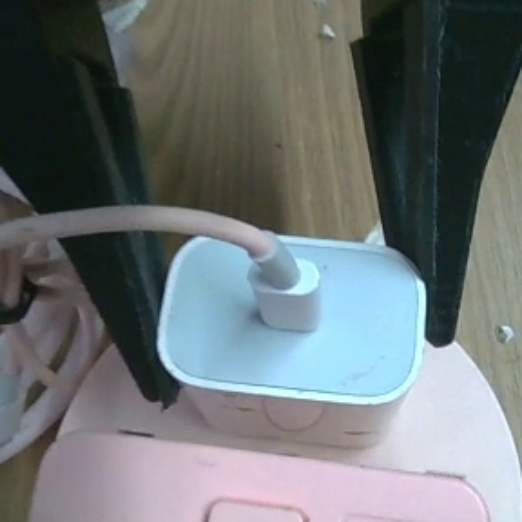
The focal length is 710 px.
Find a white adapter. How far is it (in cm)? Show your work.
Position in the image: (328, 383)
Opposite edges: (159, 324), (422, 352)
Span in pixels = √((422 - 159)² + (352 - 324)²) = 264 px
Real span ≈ 4.2 cm
Distance = focal length × real span / span in pixels = 710 × 4.2 / 264 = 11.3 cm
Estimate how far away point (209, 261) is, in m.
0.118
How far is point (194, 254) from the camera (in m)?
0.118
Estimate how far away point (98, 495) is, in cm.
9.0
